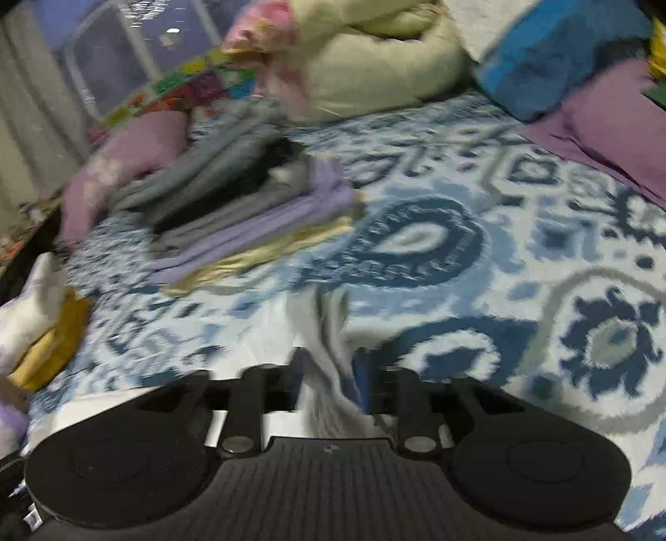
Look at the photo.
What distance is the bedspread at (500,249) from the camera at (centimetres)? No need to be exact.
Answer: 26 centimetres
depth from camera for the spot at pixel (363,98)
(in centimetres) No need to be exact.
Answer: 61 centimetres
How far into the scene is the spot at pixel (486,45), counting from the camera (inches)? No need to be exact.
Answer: 18 inches
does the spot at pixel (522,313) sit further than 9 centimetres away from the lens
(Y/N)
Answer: Y
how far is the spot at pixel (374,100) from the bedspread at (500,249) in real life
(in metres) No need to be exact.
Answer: 0.51 metres
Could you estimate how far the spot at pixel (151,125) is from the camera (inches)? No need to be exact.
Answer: 43 inches
